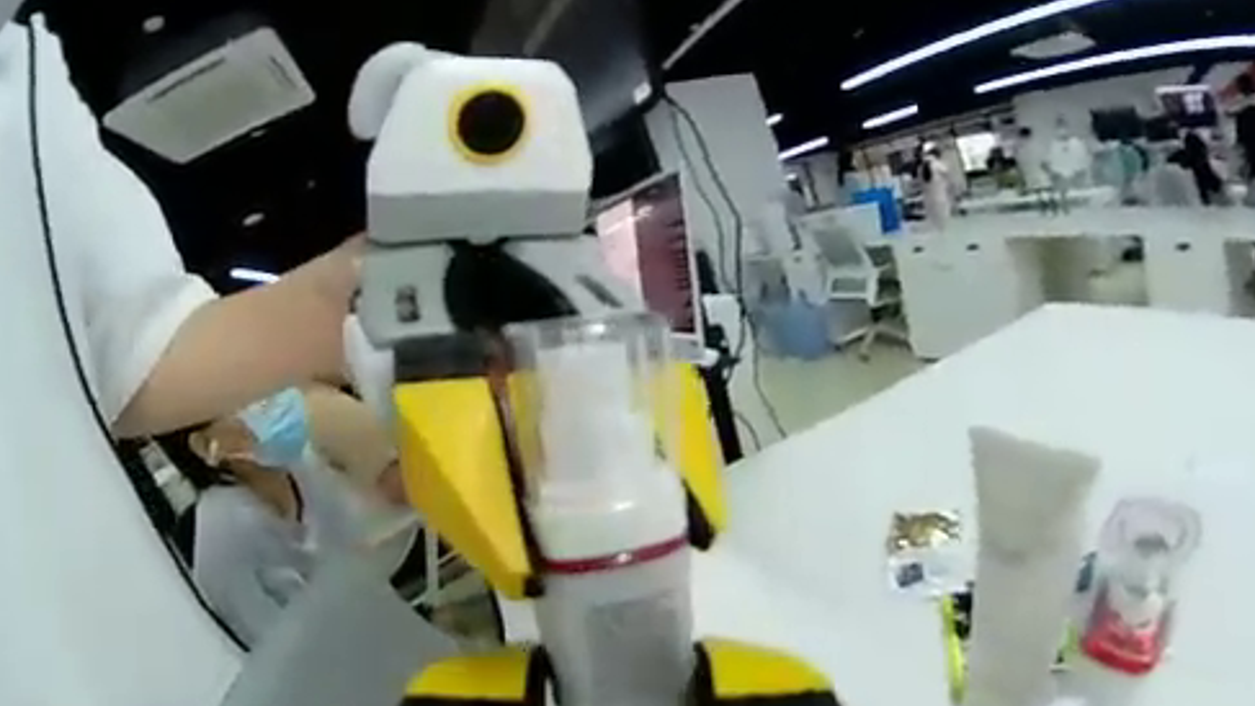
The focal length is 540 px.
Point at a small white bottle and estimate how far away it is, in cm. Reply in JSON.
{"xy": [591, 398], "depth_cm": 8.1}
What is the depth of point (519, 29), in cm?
64.1
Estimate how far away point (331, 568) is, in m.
0.31
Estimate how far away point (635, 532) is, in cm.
8.3
